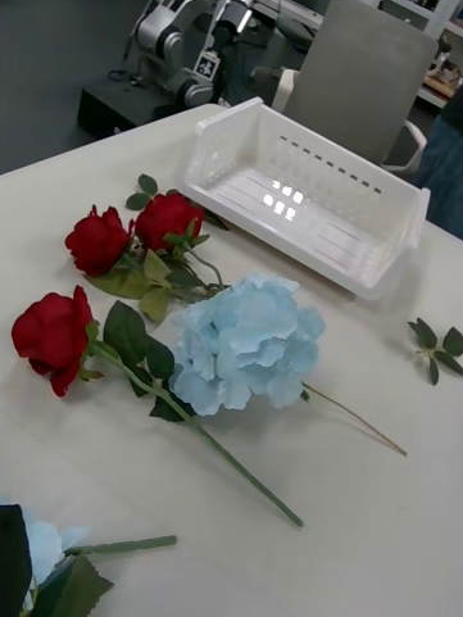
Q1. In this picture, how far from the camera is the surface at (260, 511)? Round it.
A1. about 46 centimeters

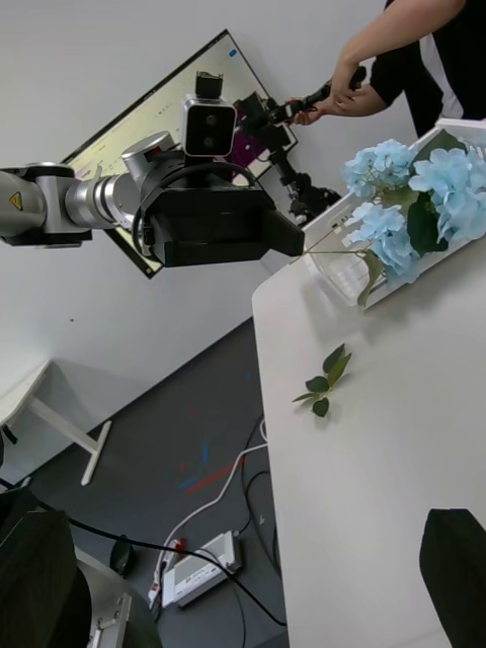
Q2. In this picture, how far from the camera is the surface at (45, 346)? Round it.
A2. about 289 centimeters

